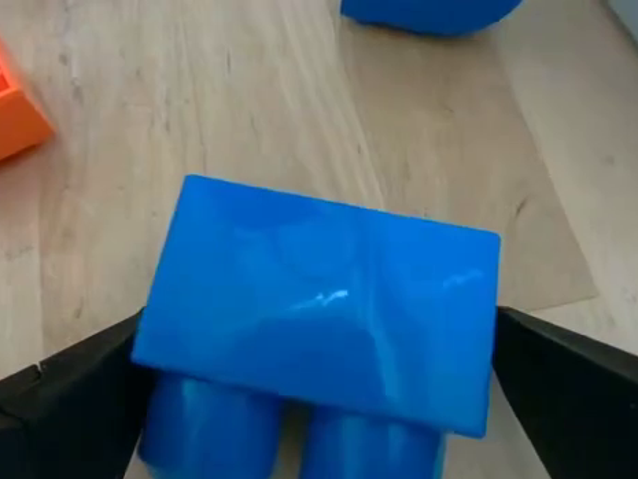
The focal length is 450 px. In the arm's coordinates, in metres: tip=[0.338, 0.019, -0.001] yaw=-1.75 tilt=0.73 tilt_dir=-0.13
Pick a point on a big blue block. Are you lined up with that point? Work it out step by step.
Big blue block: at (320, 323)
Spot straight below the gripper: (323, 326)
Error right in the picture ≈ -0.002 m
Error up in the picture ≈ -0.005 m
Picture right, in the arm's axes = (cos(yaw), sin(yaw)) = (cos(-1.75), sin(-1.75)) = (-0.178, -0.984)
Picture up, in the arm's axes = (-sin(yaw), cos(yaw)) = (0.984, -0.178)
Move = error right * picture right + error up * picture up = -0.002 * (-0.178, -0.984) + (-0.005) * (0.984, -0.178) = (-0.005, 0.003) m
New position = tip + move = (0.338, 0.019) + (-0.005, 0.003) = (0.333, 0.022) m
Length of the move = sqrt((-0.005)^2 + 0.003^2) = 0.006 m
Lined up (within 0.02 m)? 0.006 < 0.02, so yes
